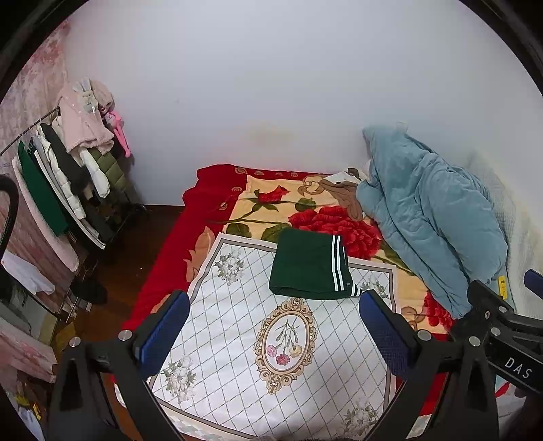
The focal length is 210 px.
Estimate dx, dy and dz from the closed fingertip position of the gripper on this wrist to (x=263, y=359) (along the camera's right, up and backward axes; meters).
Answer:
(-0.035, -0.397, -0.467)

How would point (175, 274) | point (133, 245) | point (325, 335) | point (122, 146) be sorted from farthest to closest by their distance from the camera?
point (133, 245) → point (122, 146) → point (175, 274) → point (325, 335)

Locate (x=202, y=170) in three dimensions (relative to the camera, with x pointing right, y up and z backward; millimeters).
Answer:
(-511, 429, -1374)

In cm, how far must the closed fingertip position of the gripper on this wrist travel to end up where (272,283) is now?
63.2

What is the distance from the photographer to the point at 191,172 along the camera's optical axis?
4.783ft

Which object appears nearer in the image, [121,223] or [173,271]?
[173,271]

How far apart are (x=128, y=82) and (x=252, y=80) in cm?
91.4

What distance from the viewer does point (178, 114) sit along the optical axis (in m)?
1.119

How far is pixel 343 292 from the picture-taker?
2.320 feet

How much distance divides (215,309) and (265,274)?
0.248 m

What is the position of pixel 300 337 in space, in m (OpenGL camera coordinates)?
(0.092, -0.374, -0.649)

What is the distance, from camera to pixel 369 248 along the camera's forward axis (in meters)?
0.906

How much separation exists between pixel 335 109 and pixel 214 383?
4.596 feet

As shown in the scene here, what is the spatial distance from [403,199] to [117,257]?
6.743ft

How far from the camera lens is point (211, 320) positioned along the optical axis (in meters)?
0.691

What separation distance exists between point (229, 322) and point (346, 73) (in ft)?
4.315

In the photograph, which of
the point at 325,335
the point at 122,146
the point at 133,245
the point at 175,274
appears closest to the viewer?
the point at 325,335

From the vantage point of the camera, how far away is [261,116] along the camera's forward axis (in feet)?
3.627

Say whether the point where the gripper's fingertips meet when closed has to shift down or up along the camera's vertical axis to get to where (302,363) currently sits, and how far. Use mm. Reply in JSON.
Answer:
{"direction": "down", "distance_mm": 410}

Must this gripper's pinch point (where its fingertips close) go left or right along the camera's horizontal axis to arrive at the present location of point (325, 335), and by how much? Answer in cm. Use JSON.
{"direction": "right", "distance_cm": 18.2}

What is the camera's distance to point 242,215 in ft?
3.507

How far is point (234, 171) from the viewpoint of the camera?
1.325 meters

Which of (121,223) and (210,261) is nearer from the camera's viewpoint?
(210,261)

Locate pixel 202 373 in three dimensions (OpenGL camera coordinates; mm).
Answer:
(-243, -485, -546)

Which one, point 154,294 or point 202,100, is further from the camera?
point 202,100

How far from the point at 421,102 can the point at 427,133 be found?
0.714ft

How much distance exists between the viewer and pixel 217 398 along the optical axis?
48.5 centimetres
